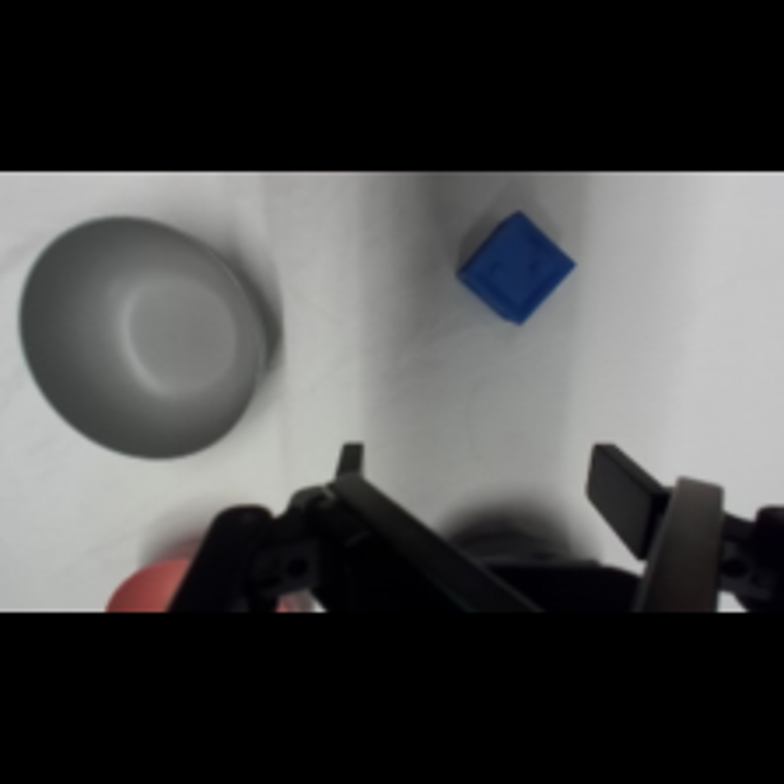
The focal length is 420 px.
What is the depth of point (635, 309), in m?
0.345
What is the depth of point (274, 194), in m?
0.330
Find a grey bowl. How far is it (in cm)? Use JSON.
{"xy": [145, 337], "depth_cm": 35.7}
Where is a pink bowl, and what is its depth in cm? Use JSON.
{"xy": [159, 586], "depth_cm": 39.9}
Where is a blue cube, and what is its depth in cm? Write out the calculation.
Location: (516, 267)
Endpoints: (483, 240), (545, 297)
Apparent span = sqrt((545 - 483)**2 + (297 - 240)**2) = 84 px
Actual span ~ 5.9 cm
Distance from the camera = focal length * actual span / apparent span = 420 * 5.9 / 84 = 29.5 cm
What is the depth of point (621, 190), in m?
0.323
